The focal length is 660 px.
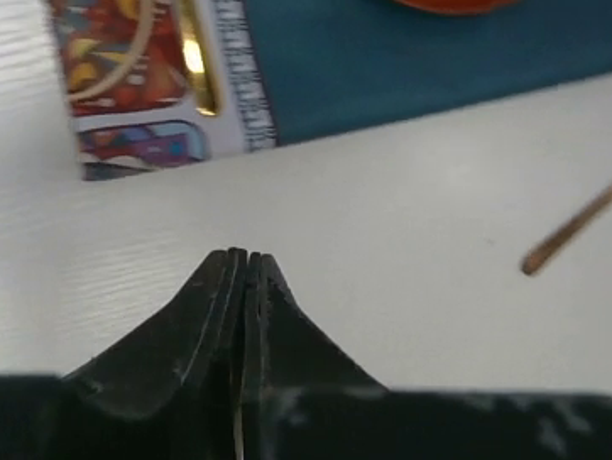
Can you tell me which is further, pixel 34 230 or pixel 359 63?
pixel 359 63

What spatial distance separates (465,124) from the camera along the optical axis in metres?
0.345

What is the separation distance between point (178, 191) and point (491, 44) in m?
0.171

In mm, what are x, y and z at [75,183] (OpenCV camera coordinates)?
(-100, -20, 281)

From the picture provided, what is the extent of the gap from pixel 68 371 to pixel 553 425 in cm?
29.2

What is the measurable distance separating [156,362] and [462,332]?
306 mm

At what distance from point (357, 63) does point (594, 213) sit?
0.174 meters

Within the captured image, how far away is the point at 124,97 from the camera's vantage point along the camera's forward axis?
26.9 centimetres

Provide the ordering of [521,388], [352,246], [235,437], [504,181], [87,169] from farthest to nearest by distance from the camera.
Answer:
[521,388]
[504,181]
[352,246]
[87,169]
[235,437]

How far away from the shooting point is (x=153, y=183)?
0.293 metres

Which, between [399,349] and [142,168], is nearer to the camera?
[142,168]

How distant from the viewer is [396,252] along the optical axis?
0.344m

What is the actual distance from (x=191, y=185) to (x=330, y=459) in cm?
27.4

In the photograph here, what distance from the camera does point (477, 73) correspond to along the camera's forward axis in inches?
12.98

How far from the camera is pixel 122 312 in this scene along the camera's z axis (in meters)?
0.299

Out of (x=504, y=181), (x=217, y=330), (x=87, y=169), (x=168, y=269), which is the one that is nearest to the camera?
(x=217, y=330)

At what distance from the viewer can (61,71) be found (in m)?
0.263

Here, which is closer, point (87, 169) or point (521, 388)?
point (87, 169)

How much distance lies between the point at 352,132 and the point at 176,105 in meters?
0.089

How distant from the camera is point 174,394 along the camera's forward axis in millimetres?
70

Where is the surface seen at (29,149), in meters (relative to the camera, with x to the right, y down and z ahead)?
(-0.117, -0.034, 0.271)

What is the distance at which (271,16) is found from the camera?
29.1 centimetres

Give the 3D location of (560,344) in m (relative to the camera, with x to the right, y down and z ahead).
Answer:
(0.147, 0.065, 0.394)
